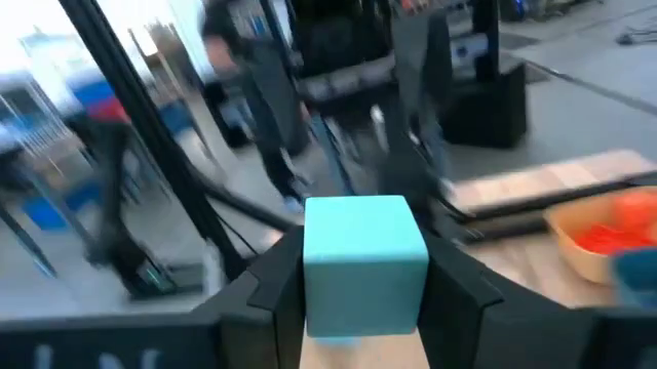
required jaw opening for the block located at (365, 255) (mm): 30
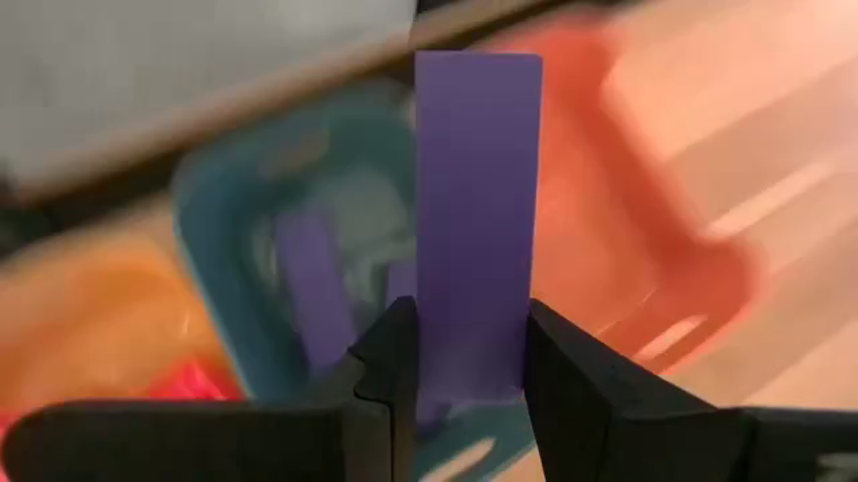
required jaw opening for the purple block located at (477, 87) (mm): 24
